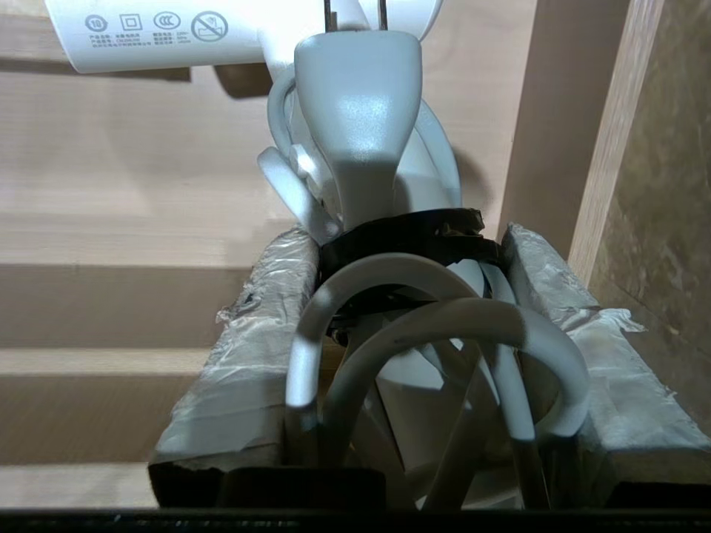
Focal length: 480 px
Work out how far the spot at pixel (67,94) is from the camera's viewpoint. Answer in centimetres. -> ~34.0 cm
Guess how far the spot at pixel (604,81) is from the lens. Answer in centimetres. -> ~25.2 cm
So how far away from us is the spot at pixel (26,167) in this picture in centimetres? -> ~35.5 cm
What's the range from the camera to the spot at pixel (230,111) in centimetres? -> ~35.0 cm
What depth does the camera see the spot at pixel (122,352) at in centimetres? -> ~29.8 cm
